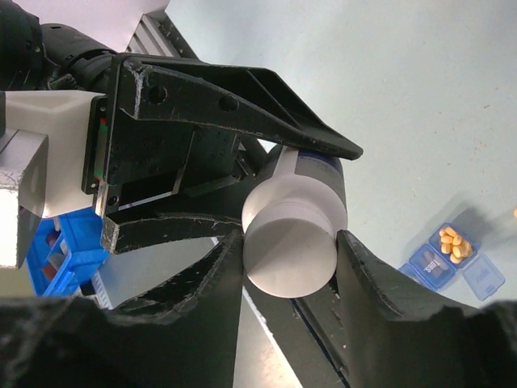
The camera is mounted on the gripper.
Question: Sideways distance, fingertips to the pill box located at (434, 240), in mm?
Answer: 138 millimeters right

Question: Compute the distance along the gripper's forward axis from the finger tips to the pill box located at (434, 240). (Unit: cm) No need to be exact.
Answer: about 10 centimeters

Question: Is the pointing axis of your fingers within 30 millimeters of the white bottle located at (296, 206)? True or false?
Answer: true

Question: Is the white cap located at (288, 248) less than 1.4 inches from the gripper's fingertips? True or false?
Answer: true

